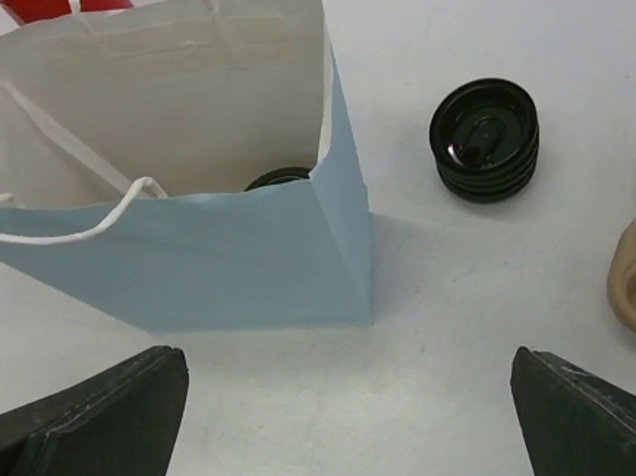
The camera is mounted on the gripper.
In this picture, how far from the camera is the counter near 500,350? Use millimeters. Just the number.
Answer:
477
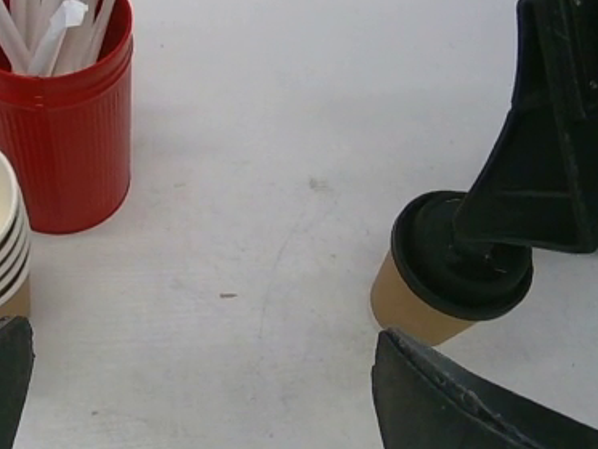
In this picture, how far from the camera is the red straw holder near 48,113? Use millimeters. Just the number.
Answer:
342
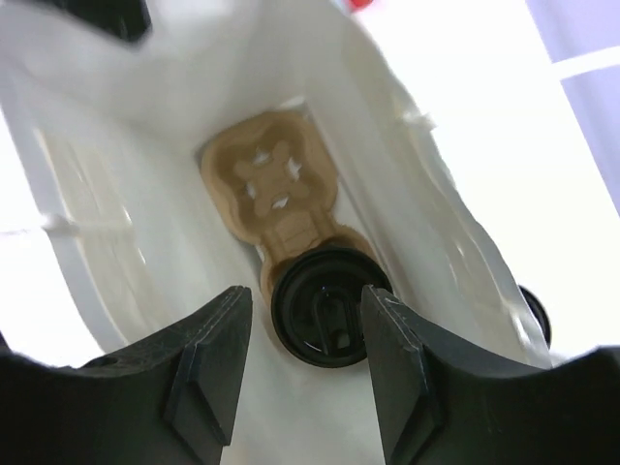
In this picture, how far from the camera is the spot at pixel 536,123? Use millimeters. Just the number.
Answer:
495
